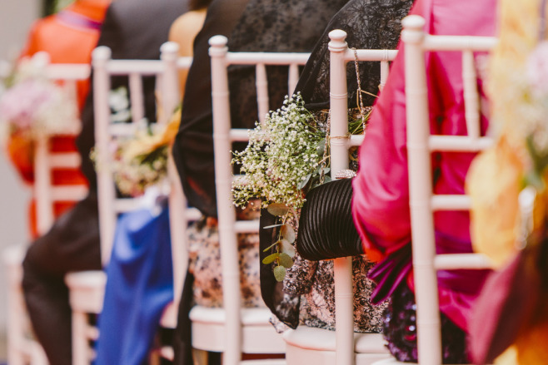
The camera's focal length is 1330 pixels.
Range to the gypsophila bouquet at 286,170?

2.04 m

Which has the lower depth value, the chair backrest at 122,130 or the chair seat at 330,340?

the chair seat

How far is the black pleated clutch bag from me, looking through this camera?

1.97 m

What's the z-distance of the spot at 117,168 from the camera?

2.75 m

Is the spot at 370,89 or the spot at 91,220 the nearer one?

the spot at 370,89

